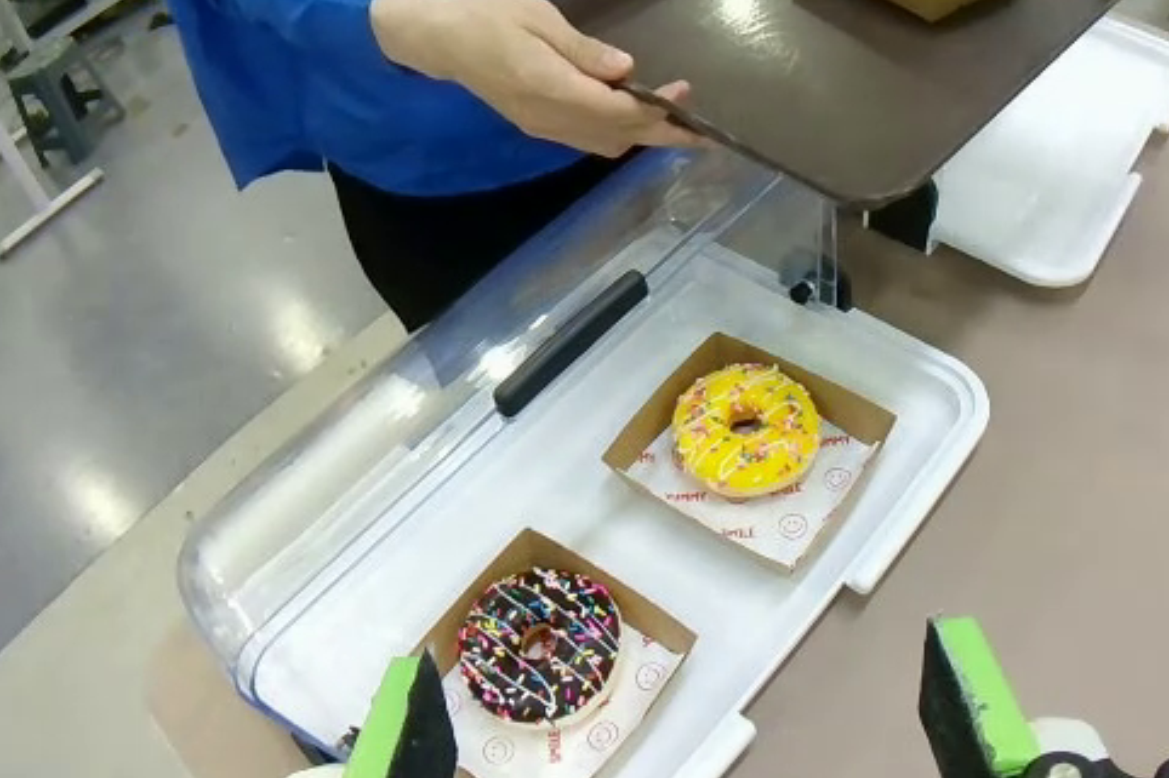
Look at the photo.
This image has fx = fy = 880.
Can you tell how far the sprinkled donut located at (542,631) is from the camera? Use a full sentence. The camera is separated from the sprinkled donut located at (542,631) by 46.6 centimeters.
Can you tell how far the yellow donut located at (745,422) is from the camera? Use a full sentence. The camera is separated from the yellow donut located at (745,422) by 55.7 centimeters.
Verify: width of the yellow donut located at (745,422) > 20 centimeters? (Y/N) N
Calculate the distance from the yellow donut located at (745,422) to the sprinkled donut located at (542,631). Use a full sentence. distance from the yellow donut located at (745,422) to the sprinkled donut located at (542,631) is roughly 18.7 centimeters
